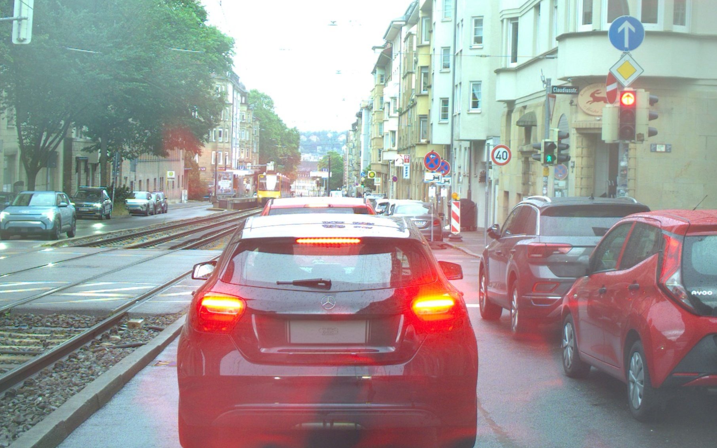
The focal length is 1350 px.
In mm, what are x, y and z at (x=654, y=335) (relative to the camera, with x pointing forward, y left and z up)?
(9138, -1995, -746)

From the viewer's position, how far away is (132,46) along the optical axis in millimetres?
59504

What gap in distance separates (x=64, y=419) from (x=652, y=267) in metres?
4.15

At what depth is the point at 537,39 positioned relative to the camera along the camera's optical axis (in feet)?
152

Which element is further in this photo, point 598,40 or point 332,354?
point 598,40

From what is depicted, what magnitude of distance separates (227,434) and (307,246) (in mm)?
1136

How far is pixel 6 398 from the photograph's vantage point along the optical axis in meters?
10.4

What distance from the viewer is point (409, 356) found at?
757cm

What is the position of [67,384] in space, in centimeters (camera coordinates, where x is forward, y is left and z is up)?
(1090, 234, -129)

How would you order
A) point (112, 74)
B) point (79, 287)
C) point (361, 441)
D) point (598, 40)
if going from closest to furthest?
point (361, 441) → point (79, 287) → point (598, 40) → point (112, 74)

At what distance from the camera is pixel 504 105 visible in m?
56.7

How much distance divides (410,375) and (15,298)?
11.7 meters

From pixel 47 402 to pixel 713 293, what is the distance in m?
4.73

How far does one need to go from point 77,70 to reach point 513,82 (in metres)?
18.0

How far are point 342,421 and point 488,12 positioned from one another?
50.9 meters

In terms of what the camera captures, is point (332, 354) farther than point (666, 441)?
No

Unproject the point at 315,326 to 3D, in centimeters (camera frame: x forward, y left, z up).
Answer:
(758, 24, -57)

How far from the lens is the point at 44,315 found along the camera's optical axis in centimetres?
1686

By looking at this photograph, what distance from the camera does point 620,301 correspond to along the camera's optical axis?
10178mm

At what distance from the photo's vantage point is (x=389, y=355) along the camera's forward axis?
7.55 metres

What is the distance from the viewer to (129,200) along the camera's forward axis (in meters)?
78.0

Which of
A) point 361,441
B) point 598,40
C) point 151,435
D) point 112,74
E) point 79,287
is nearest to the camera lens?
point 361,441

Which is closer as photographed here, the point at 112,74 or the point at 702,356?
the point at 702,356
